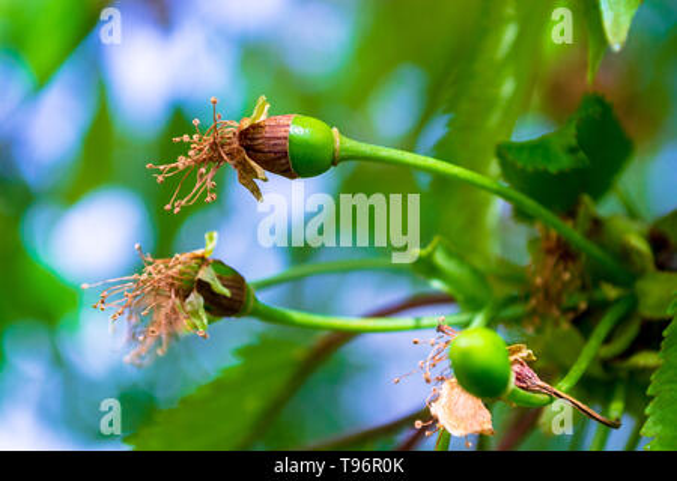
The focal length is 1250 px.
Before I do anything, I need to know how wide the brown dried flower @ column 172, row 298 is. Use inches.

Around 0.4 in, I'd say.

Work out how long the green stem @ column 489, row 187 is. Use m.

Maybe 0.034 m.

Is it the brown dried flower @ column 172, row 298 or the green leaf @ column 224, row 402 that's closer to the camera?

The brown dried flower, it seems.

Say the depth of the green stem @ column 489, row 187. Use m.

It's about 0.131 m away.

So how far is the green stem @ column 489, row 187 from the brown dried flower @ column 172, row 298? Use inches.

I get 1.4 in.

